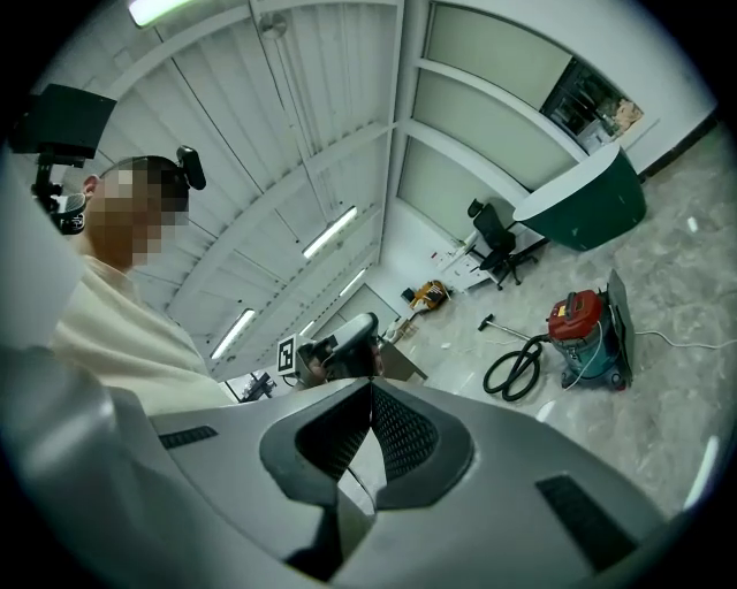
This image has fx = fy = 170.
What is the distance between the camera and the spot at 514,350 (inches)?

46.3in.

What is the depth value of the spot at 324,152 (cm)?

174.7cm.

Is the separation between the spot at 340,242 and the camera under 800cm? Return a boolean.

True

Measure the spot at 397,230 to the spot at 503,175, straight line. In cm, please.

290.3cm.

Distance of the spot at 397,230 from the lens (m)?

4.359m.

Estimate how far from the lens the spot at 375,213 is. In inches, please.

145.5in.

